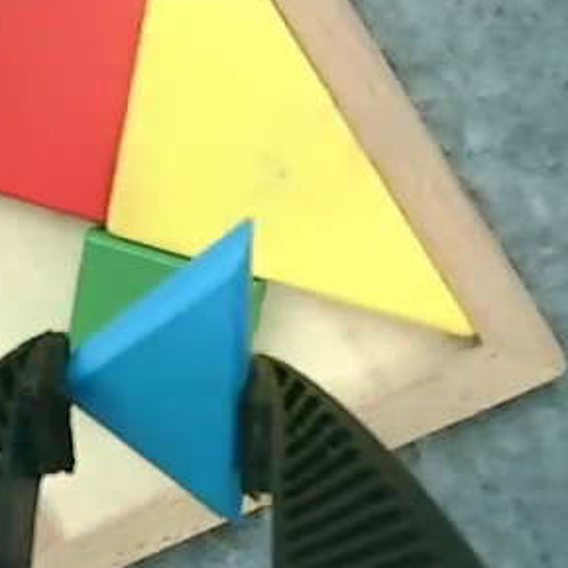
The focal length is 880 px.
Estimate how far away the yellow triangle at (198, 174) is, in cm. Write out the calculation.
Actual size ~ 4.8 cm
Edge pixels: (109, 230), (327, 95)
Apparent size = sqrt((327 - 109)**2 + (230 - 95)**2) = 256 px
Depth = focal length * actual size / apparent size = 880 * 4.8 / 256 = 16.5 cm
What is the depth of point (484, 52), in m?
0.145
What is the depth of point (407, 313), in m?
0.149
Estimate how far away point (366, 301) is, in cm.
15.1
